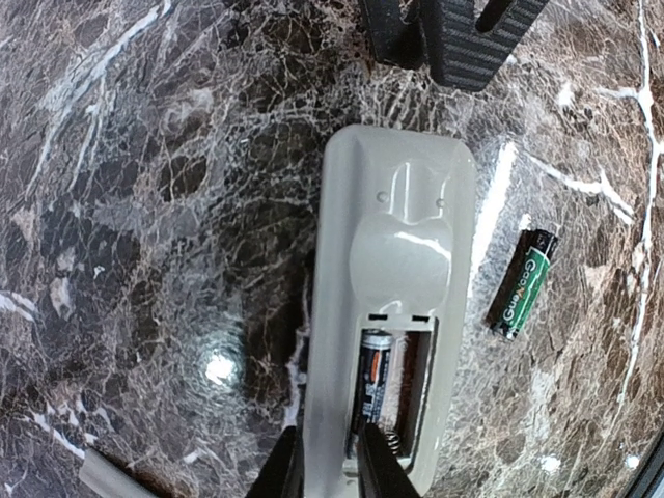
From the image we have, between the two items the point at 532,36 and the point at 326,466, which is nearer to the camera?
the point at 326,466

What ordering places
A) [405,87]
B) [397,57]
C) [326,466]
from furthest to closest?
[405,87] > [397,57] > [326,466]

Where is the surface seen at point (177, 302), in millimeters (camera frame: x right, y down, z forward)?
(-51, 18, 117)

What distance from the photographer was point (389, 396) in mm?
111

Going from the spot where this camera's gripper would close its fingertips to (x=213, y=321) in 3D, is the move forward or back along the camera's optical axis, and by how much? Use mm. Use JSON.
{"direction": "forward", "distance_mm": 25}

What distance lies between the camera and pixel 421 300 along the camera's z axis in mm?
98

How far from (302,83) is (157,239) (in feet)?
0.243

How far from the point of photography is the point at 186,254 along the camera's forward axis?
0.116m

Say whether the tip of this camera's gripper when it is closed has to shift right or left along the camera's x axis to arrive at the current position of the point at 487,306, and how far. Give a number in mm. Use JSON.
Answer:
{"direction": "right", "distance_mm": 59}

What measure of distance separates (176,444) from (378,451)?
0.291 ft

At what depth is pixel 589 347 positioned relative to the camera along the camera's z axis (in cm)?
12.6

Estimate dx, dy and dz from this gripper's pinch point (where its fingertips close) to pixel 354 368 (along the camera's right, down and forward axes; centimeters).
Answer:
(0.7, -2.0, 0.7)

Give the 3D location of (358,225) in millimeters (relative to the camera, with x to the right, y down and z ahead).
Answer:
(10, -7, 97)

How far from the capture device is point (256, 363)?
0.119 m

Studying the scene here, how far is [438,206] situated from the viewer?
0.097 metres

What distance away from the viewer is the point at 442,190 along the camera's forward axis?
9.8cm

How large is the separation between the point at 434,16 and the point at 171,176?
0.313ft

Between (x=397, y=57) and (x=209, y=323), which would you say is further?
(x=209, y=323)

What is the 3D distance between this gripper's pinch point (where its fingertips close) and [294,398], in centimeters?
3.1

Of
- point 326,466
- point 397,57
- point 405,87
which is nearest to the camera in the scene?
point 326,466

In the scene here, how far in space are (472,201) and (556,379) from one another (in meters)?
0.094

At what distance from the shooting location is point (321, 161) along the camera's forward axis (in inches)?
4.59

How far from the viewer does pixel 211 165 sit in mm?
115

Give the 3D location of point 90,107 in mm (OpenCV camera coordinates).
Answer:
(-91, -56, 111)

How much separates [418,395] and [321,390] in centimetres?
3.1

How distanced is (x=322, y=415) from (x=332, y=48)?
124 millimetres
